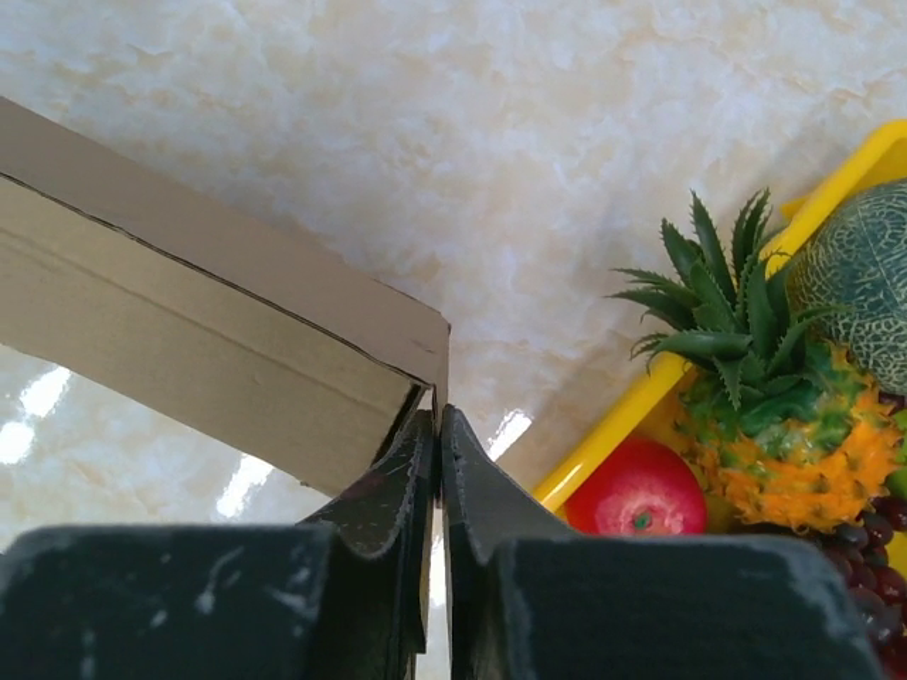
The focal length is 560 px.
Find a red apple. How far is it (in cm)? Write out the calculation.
Position in the image: (638, 493)
Edge pixels: (580, 486), (699, 486)
Size in the image = 699 - 580 = 119 px
Actual size ≈ 6.4 cm
Depth = focal length * actual size / size in the image = 560 * 6.4 / 119 = 30.1 cm
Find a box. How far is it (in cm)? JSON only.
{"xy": [170, 310], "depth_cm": 15.8}
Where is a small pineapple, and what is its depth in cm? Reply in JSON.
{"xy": [771, 411], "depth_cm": 26.4}
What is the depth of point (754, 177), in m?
0.373
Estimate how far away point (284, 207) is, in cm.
34.5
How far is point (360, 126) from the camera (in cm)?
35.0
